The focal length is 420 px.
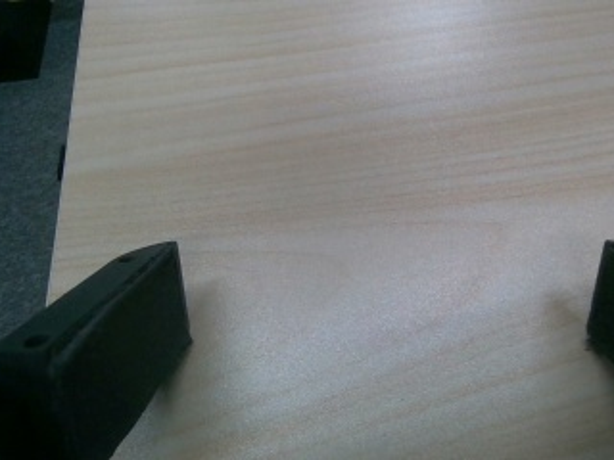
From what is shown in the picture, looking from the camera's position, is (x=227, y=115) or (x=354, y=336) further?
(x=227, y=115)

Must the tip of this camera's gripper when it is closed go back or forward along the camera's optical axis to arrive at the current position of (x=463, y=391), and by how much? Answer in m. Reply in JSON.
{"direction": "back", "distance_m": 0.023}

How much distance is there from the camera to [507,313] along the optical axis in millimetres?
95

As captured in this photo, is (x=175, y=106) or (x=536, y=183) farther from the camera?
(x=175, y=106)

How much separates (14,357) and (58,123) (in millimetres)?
1106

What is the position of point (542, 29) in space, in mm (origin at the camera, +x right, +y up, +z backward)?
(81, 70, -136)

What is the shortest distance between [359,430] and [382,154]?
0.072 m

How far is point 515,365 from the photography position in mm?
90

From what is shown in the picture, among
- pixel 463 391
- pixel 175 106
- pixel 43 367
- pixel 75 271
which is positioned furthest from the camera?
pixel 175 106

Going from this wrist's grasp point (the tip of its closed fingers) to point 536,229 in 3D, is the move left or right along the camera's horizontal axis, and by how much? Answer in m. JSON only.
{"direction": "right", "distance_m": 0.040}

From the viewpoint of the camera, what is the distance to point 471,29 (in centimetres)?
13.9

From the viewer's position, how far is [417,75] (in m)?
0.131

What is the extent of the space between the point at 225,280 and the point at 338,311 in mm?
29

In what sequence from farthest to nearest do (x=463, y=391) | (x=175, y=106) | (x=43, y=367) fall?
(x=175, y=106), (x=463, y=391), (x=43, y=367)

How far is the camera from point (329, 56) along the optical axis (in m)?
0.137

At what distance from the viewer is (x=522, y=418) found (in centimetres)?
8.6

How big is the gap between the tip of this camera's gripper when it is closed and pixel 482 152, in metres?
0.043

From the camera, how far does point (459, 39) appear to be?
137 millimetres

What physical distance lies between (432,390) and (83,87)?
0.448ft

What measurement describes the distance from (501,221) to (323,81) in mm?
70

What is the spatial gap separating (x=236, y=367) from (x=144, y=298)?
32 mm

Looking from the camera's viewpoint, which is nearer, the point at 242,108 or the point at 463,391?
the point at 463,391

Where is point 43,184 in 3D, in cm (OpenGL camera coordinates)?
(-54.9, 9.4, -92.3)

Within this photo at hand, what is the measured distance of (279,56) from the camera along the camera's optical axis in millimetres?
139

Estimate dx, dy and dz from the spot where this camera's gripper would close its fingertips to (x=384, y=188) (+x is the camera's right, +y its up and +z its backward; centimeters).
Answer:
(0.1, 1.9, -0.1)

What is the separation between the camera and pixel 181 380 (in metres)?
0.096

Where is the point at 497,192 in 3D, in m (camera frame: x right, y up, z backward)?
(0.052, 0.010, -0.110)
